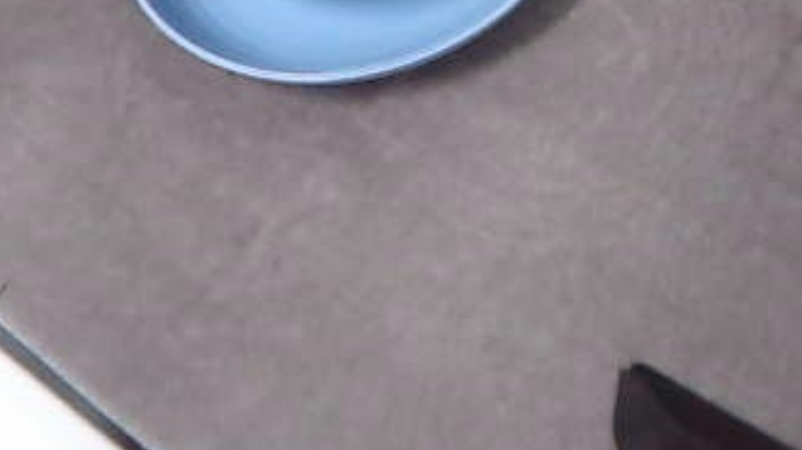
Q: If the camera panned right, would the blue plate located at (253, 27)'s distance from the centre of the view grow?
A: yes
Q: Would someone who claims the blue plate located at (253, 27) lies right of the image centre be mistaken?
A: yes
